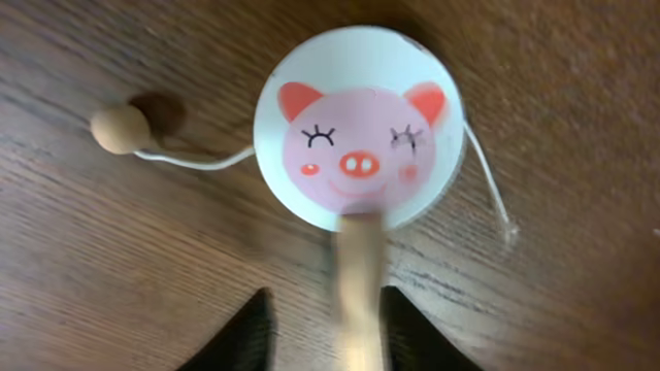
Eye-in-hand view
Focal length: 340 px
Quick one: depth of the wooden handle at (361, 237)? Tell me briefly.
That's 8.9 centimeters.
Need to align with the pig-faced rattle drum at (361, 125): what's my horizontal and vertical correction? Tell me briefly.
Go 0.7 centimeters right and 5.2 centimeters up.
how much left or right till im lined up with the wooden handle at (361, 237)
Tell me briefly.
Roughly 0.9 centimeters right for the wooden handle at (361, 237).
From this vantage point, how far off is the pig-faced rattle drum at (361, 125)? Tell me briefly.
The pig-faced rattle drum at (361, 125) sits about 7.4 centimeters away.
